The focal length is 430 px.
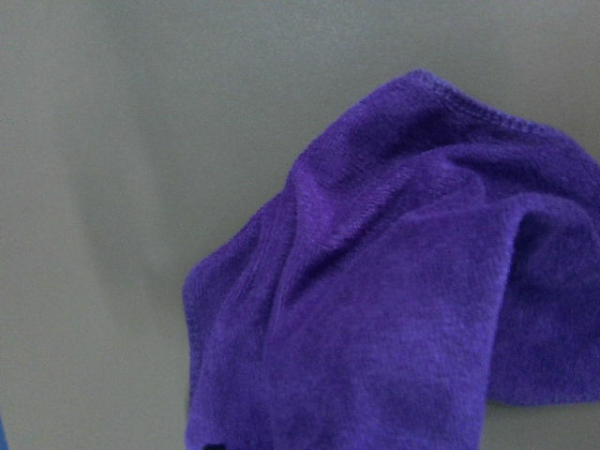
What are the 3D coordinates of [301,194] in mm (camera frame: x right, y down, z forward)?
(0, -10, 148)

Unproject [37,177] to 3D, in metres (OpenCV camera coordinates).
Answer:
(-0.107, -0.019, 0.177)

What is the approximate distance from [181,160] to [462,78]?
0.113 m

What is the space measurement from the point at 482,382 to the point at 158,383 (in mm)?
132

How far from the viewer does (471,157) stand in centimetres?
15.2

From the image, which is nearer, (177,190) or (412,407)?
(412,407)

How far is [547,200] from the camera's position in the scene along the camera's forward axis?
13.0 cm

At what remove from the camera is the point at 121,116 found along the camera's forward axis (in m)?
0.172

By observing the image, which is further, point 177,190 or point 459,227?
point 177,190

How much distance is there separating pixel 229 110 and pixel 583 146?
136mm

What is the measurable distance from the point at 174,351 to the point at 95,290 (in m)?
0.042

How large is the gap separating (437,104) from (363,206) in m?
0.043

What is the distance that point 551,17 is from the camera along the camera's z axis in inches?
6.26

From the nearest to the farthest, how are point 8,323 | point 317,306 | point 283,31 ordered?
point 317,306
point 283,31
point 8,323

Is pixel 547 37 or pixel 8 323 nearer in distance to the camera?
pixel 547 37

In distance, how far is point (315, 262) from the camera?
0.146m

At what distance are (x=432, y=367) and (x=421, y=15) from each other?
0.126m

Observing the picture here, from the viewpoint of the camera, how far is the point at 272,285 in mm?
153

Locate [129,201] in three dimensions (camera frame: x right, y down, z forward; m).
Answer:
(-0.069, -0.009, 0.176)

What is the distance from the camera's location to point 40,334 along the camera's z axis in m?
0.185

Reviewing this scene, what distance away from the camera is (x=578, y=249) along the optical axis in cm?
13.8

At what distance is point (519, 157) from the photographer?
6.00 inches

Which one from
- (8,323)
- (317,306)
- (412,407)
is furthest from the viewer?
(8,323)
